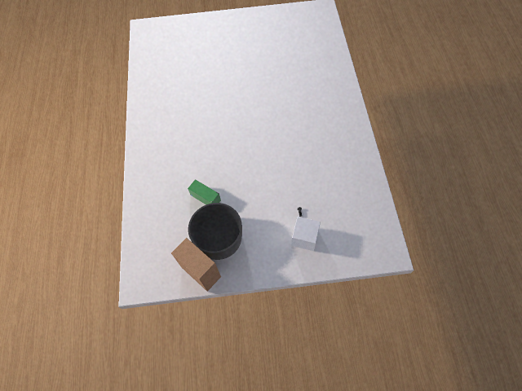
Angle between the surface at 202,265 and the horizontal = 0 deg
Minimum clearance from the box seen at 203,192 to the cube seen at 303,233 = 22.6 centimeters
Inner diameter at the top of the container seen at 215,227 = 13.0 centimeters
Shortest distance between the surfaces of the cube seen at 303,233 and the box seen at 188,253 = 20.4 centimeters
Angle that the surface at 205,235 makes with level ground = 0 deg
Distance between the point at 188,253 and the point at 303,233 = 29.6 centimeters
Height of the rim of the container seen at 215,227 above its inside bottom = 7.0 centimeters
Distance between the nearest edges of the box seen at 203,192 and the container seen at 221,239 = 1.8 centimeters
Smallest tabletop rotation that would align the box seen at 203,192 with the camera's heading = 53 deg
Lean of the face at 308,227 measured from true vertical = 90 deg
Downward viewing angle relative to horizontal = 64 deg
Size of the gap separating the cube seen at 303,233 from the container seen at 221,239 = 13.0 centimeters
